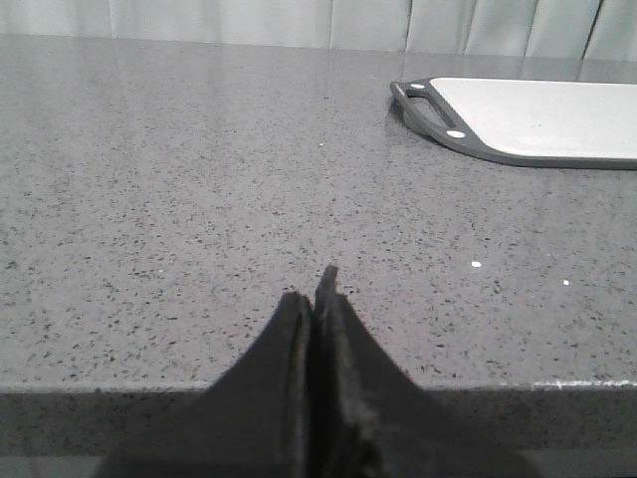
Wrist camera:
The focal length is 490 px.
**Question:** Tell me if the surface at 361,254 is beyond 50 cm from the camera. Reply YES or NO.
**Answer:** NO.

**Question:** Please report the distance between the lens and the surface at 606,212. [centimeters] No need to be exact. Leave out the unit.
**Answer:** 31

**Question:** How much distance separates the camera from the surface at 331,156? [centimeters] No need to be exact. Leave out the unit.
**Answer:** 37

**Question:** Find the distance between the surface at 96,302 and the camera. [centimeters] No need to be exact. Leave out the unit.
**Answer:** 21

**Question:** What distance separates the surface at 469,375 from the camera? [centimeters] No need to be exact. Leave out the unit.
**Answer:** 19

